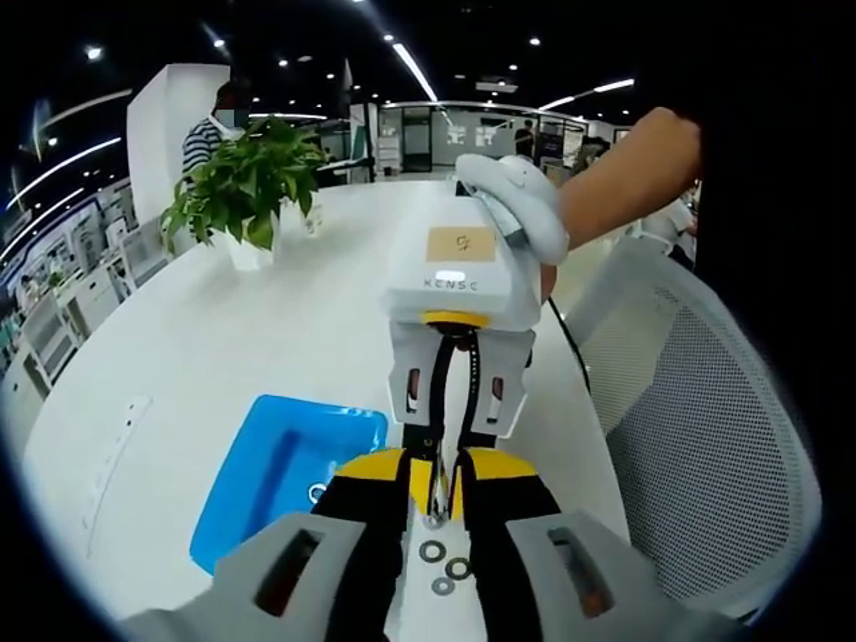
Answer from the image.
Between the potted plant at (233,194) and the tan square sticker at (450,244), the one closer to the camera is the tan square sticker.
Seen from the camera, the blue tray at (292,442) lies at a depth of 22.7 centimeters.
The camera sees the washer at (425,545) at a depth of 16.2 centimeters.
